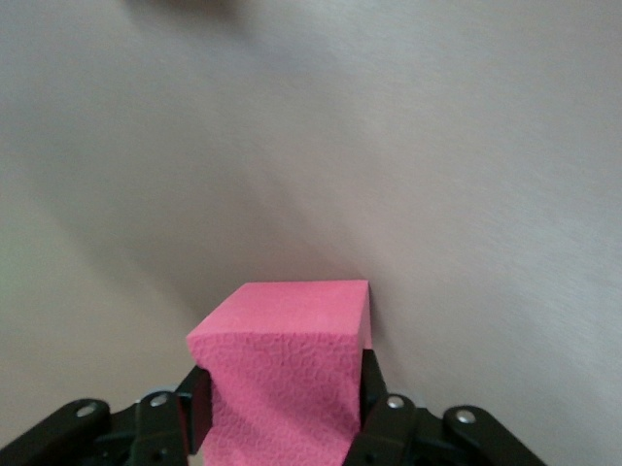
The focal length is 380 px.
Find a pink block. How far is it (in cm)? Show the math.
Position in the image: (279, 349)
Opposite edges: (211, 373), (360, 373)
Apparent span = 360 - 211 = 149 px
Real span ≈ 5.3 cm
Distance = focal length · real span / apparent span = 380 · 5.3 / 149 = 13.5 cm
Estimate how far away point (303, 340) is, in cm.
12.7
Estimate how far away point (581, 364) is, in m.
0.159
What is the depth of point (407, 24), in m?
0.153
